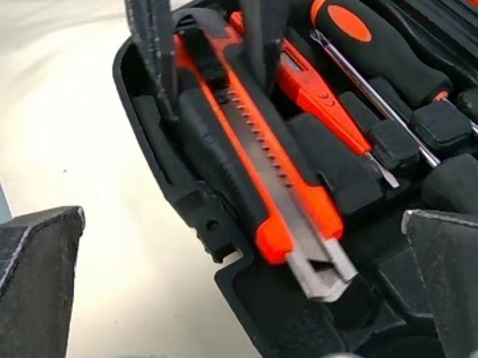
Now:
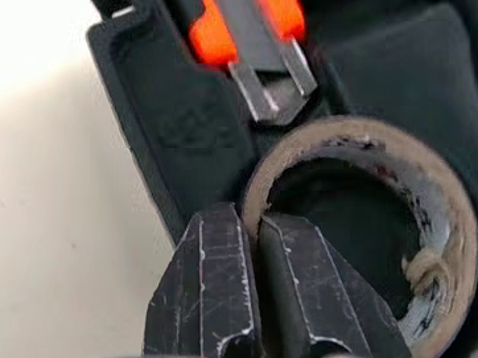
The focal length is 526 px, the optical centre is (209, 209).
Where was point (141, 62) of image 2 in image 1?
[253, 291]
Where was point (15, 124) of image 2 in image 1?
[155, 343]
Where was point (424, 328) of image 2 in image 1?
out of view
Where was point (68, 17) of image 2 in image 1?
[180, 259]
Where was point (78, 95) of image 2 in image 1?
[199, 315]
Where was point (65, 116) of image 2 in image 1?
[192, 332]
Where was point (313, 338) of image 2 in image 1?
on the gripper
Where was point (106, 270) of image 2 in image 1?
out of view
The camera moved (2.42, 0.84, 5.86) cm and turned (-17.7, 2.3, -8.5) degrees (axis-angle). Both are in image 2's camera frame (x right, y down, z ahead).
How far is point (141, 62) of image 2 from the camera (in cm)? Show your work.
Match in image 1: (253, 291)
Lens distortion: small
Without the rotation = (253, 291) rotated by (17.7, -2.3, 8.5) degrees = (231, 132)
Shift in x = 231 − 141 = 90 px
Pixels from centre = 231 − 209 = 22 px
Depth = (focal length × move right − pixels from centre × move ahead) ÷ shift = (526 × 2.42 − 22 × 5.86) ÷ 90 = (1272.92 − 128.92) ÷ 90 = 1144 ÷ 90 = 12.7 cm
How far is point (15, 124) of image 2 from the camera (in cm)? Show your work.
Match in image 1: (155, 343)
Lens distortion: small
Without the rotation = (155, 343) rotated by (17.7, -2.3, 8.5) degrees = (128, 168)
Shift in x = 128 − 15 = 113 px
Pixels from centre = 128 − 209 = -81 px
Depth = (focal length × move right − pixels from centre × move ahead) ÷ shift = (526 × 2.42 − (-81) × 5.86) ÷ 113 = (1272.92 − (-474.66)) ÷ 113 = 1747.58 ÷ 113 = 15.5 cm
